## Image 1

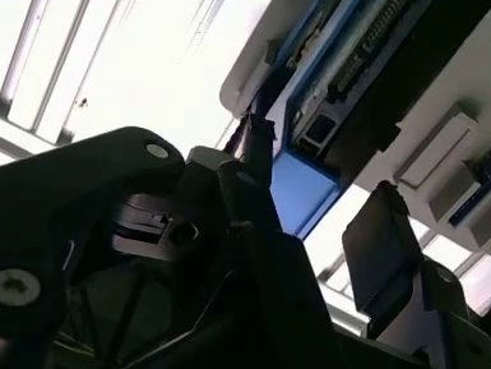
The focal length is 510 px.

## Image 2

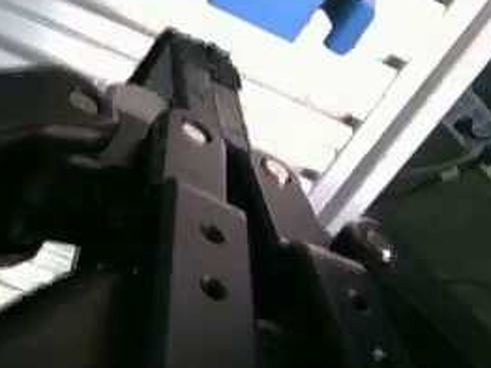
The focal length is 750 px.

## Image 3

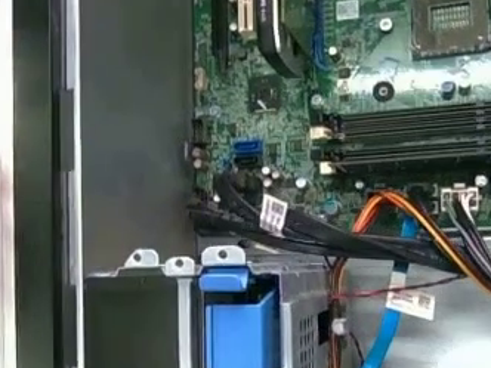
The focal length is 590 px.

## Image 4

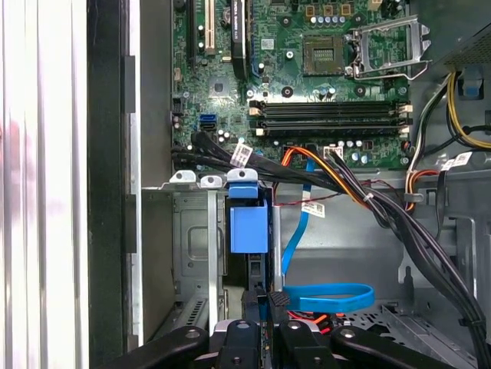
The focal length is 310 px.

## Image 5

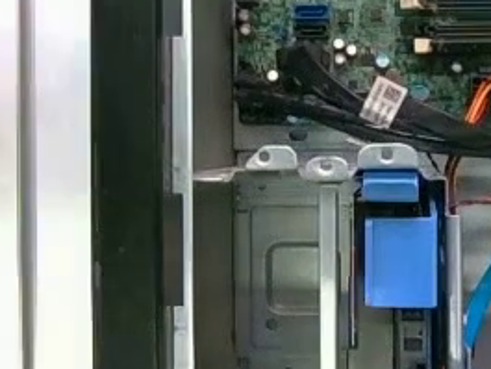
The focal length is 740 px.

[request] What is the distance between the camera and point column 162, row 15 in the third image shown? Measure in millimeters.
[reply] about 348 millimetres
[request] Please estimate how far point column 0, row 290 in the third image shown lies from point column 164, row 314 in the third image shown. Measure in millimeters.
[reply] about 185 millimetres
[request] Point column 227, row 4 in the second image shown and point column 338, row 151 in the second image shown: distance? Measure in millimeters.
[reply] about 237 millimetres
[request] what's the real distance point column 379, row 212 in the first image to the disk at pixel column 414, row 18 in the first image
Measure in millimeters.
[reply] about 54 millimetres
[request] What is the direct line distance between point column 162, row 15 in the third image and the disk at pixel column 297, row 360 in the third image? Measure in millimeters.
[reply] about 216 millimetres
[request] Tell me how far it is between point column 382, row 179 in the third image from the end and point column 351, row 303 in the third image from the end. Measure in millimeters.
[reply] about 81 millimetres
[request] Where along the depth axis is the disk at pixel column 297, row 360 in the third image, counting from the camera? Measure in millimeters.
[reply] about 226 millimetres
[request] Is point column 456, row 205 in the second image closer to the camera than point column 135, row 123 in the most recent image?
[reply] no
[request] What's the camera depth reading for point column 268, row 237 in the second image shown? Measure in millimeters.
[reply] about 115 millimetres
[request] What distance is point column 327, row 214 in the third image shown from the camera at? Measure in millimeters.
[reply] about 345 millimetres
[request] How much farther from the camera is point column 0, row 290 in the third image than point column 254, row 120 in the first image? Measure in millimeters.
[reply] 299 millimetres
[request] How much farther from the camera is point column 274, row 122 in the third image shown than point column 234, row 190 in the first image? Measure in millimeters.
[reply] 257 millimetres
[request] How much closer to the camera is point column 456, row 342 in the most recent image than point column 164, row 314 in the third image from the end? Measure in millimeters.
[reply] 113 millimetres
